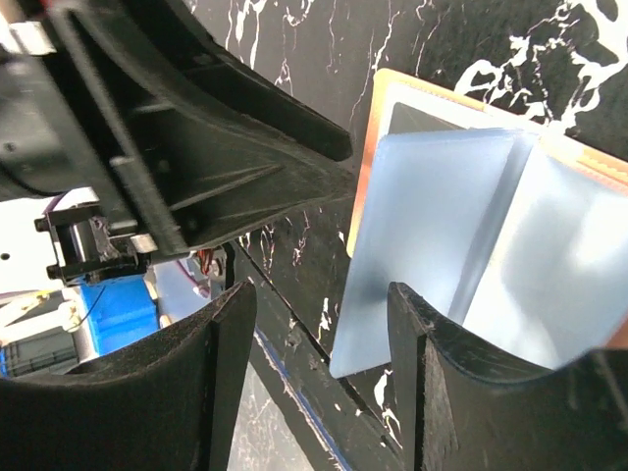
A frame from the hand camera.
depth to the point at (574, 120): 13.2 centimetres
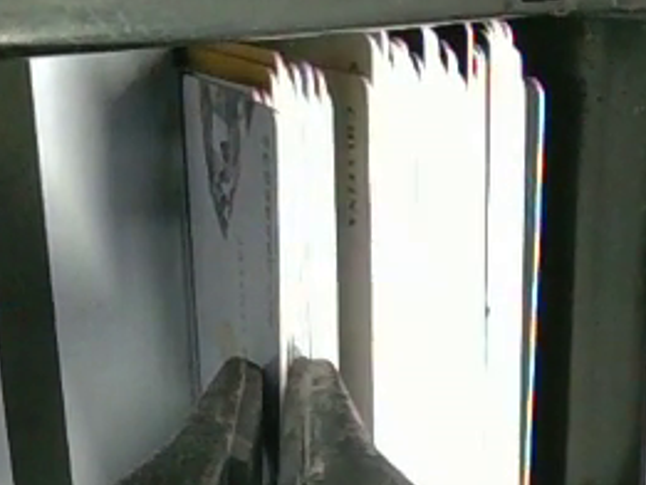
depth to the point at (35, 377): 17.3 centimetres
